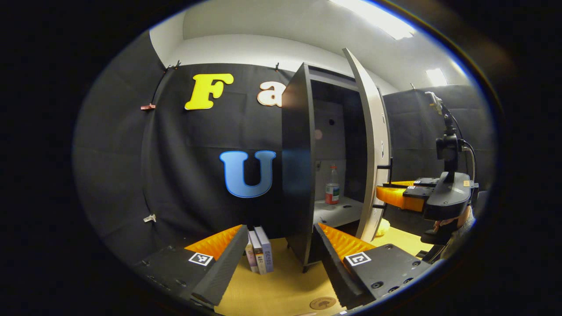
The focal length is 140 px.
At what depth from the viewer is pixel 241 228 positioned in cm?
14.0

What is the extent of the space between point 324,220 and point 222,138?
701mm

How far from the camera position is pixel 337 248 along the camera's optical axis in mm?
86

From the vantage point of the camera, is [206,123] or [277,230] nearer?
[206,123]

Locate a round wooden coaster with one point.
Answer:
[322,303]

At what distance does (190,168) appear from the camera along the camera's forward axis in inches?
26.76

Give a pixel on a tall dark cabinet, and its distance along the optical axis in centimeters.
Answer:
(298, 166), 47.4 centimeters

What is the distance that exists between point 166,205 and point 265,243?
0.66 m

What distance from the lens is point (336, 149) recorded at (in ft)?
2.47

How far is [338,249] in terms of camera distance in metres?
0.08

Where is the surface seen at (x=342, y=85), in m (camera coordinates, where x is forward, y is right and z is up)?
(0.449, 0.255, 0.336)

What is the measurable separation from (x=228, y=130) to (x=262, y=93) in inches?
14.65

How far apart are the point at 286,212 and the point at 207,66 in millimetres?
1194

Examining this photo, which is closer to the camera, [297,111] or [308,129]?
[308,129]

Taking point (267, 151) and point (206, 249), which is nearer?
point (206, 249)

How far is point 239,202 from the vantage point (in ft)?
2.54

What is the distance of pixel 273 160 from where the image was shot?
2.787 ft

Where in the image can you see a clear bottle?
(332,188)

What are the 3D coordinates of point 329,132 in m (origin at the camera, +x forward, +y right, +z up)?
(0.742, 0.281, 0.171)

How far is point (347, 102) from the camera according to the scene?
2.212 feet
